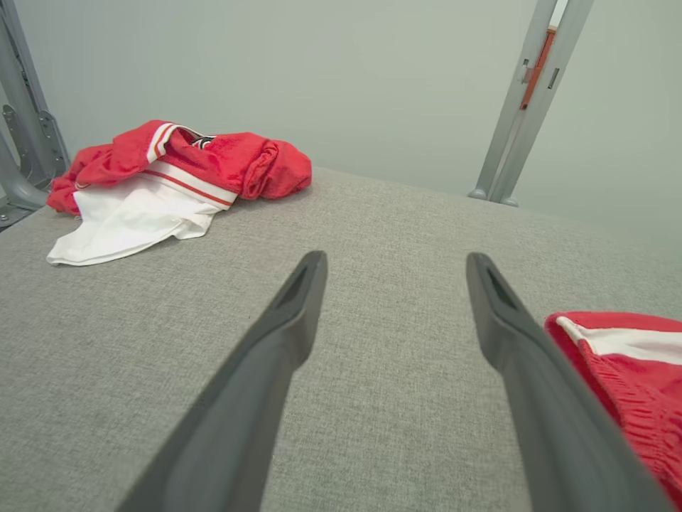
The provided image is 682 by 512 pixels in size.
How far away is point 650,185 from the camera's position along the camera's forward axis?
604 mm

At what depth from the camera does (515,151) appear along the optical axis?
0.641 meters

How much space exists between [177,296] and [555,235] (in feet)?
1.193

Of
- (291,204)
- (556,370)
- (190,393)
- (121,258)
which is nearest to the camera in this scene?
(556,370)

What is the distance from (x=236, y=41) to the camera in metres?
0.654

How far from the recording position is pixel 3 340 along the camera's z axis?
0.228 metres

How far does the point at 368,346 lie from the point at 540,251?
21.2 centimetres

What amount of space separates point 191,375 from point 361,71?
599mm

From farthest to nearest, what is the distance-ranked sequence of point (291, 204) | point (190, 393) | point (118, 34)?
1. point (118, 34)
2. point (291, 204)
3. point (190, 393)

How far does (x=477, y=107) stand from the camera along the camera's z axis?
61.7 centimetres

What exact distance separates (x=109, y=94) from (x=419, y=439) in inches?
36.14

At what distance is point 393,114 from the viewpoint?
0.663 meters

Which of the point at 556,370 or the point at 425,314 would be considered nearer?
the point at 556,370

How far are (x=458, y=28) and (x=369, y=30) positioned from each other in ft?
0.501

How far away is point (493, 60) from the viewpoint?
0.565 metres

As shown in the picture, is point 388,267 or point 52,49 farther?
point 52,49

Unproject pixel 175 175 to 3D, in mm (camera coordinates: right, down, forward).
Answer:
(-142, -71, 319)

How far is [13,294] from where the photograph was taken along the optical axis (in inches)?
10.11

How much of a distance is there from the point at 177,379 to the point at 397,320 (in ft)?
0.454

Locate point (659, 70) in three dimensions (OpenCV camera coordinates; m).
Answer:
(0.534, -0.314, 0.493)

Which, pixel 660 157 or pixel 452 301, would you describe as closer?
pixel 452 301

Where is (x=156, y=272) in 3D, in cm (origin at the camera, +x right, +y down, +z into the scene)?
(-13.4, 1.1, 27.4)

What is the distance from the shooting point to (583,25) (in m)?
0.491
